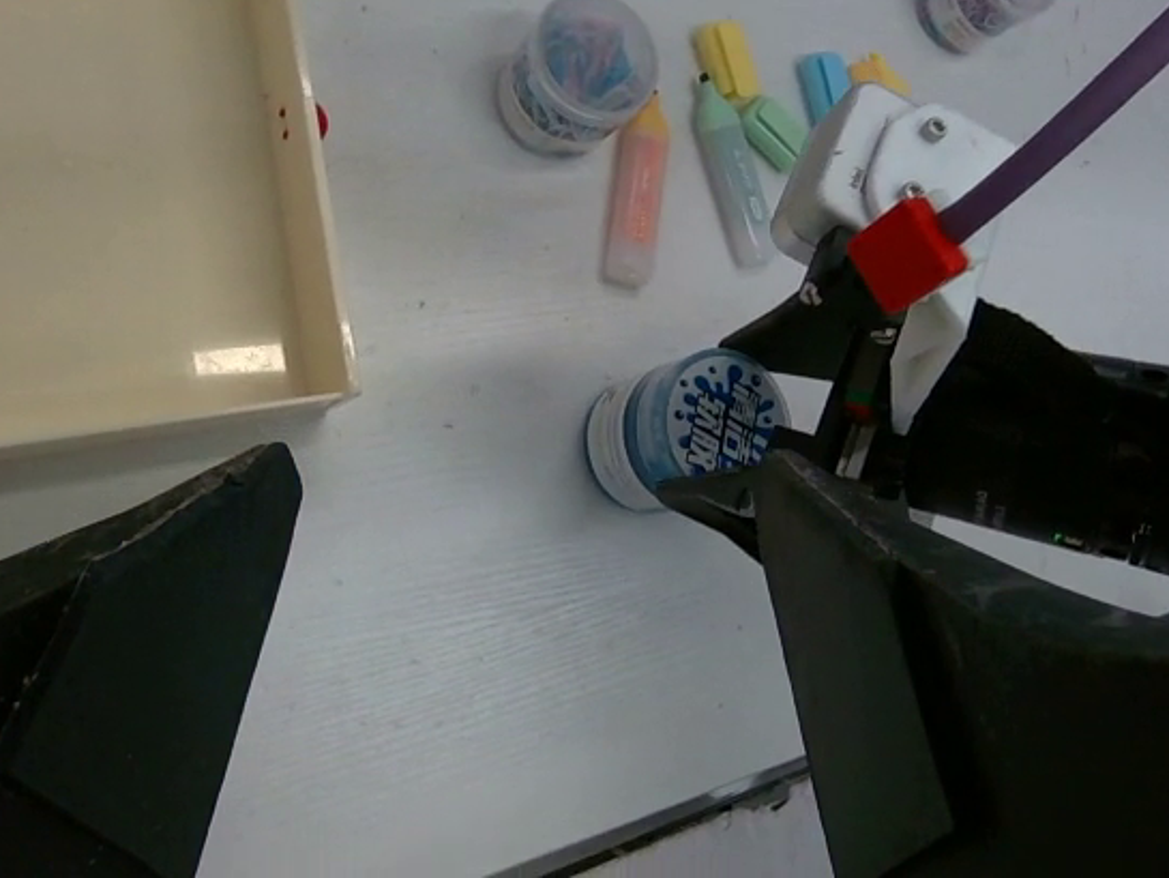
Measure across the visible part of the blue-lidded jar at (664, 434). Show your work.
True span ~ 8.7 cm
Opposite edges: (593, 468), (772, 384)
Span in pixels = sqrt((772 - 593)**2 + (468 - 384)**2) = 198 px
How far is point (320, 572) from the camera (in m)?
0.34
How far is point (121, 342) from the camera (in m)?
0.32
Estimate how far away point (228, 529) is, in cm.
12.2
